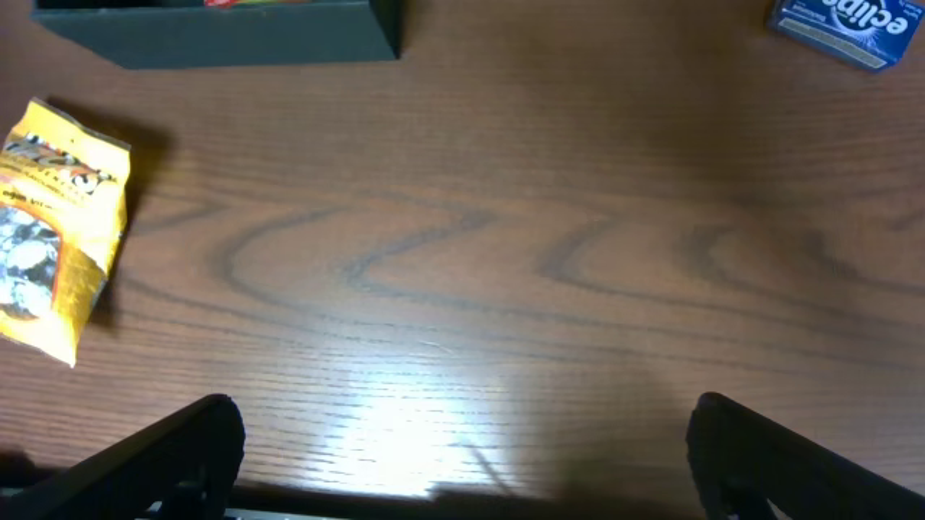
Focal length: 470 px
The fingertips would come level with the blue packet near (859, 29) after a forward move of 9.7 in.
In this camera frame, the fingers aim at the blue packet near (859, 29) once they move up.
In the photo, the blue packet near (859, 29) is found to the right of the gripper.
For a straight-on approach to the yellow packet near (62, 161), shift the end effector 10.5 in to the left and 0.1 in up.
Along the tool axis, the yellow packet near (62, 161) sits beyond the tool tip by 9.3 in.
